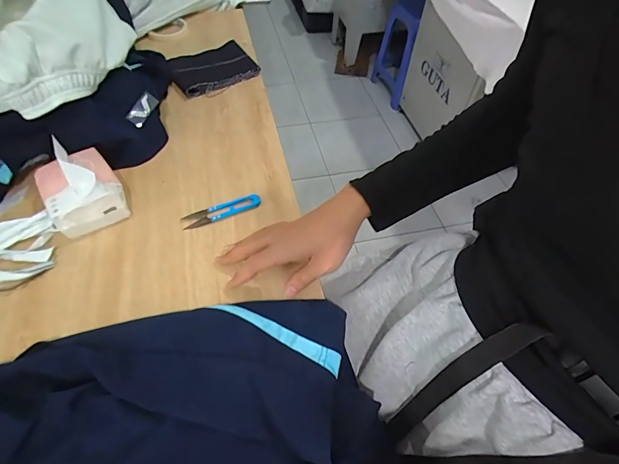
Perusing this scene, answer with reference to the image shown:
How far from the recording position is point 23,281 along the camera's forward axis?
19.03 inches

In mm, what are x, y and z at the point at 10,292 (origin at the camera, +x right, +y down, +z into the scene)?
(-390, 79, 475)

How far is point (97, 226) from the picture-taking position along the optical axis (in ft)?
1.74

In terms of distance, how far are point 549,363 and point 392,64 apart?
215.3 cm

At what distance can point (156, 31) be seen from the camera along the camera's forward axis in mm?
878

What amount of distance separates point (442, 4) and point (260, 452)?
1.40 meters

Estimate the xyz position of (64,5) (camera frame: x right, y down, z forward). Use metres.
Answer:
(-0.380, -0.352, 0.567)

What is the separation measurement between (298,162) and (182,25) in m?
1.00

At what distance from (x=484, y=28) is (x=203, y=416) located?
4.101ft

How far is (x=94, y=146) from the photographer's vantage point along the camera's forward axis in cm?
58.0

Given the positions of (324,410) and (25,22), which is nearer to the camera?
(324,410)

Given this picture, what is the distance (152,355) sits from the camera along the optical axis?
40.4 cm

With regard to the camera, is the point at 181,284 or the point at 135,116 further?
the point at 135,116

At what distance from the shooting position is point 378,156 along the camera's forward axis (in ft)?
6.84

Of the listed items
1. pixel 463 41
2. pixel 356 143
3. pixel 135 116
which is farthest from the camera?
pixel 356 143

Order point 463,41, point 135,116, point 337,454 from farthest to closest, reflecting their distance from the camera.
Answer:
point 463,41, point 135,116, point 337,454

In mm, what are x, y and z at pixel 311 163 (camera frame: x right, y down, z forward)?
(10, -359, 1904)

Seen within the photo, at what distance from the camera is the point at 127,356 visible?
40.1 centimetres

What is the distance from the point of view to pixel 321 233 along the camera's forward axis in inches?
16.64

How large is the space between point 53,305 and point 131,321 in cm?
11.1

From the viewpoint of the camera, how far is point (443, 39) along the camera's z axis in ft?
4.90

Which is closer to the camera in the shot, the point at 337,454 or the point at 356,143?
the point at 337,454

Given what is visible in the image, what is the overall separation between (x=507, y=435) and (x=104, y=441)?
0.38 metres
